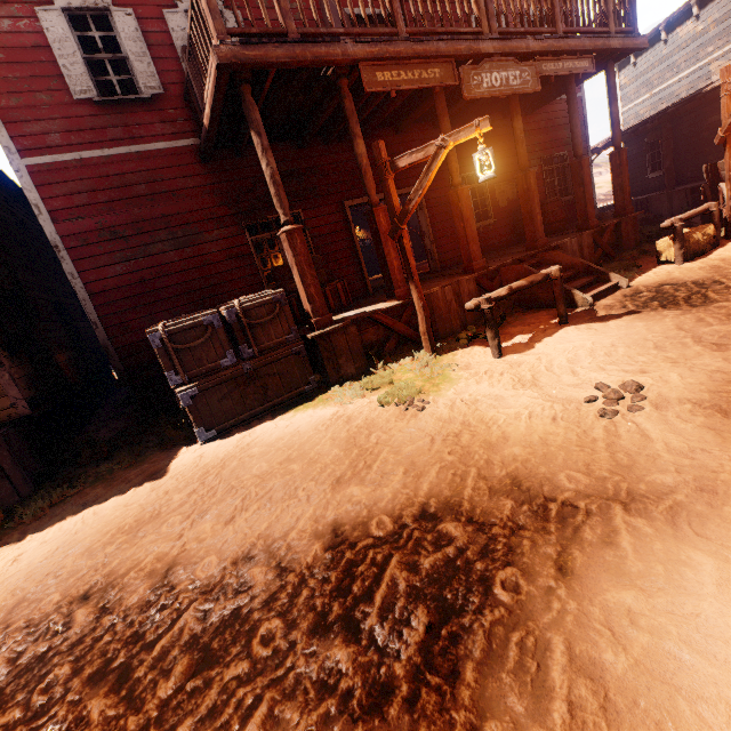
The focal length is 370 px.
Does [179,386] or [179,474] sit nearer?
[179,474]

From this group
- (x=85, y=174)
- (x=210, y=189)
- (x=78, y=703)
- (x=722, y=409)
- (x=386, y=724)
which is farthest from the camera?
(x=210, y=189)

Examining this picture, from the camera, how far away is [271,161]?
5.48 m

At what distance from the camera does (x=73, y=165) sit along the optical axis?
6.52 meters

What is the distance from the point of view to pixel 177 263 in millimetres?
7445

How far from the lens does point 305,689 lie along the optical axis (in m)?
1.77

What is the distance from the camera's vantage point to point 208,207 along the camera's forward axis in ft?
24.9

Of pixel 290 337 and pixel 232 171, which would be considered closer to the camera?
pixel 290 337

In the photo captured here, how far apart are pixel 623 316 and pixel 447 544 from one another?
4.84 meters

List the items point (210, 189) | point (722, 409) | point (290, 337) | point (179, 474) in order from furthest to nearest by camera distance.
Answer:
point (210, 189) > point (290, 337) > point (179, 474) > point (722, 409)

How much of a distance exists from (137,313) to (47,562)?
4.89 meters

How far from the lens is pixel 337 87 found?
5961mm

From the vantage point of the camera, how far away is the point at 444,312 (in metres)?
7.09

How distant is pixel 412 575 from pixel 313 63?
6357 mm

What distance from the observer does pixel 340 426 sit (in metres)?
4.59

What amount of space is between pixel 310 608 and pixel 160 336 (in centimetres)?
431

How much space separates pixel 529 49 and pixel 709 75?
12211 millimetres

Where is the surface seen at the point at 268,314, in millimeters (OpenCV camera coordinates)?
(-1552, -818, 5879)

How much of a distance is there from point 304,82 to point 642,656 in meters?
7.71

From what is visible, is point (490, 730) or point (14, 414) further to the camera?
point (14, 414)

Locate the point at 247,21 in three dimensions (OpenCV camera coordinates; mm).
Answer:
(-2450, -7136, 7574)

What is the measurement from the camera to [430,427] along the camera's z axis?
3891mm

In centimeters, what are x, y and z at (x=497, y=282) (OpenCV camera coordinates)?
(282, -177, 782)
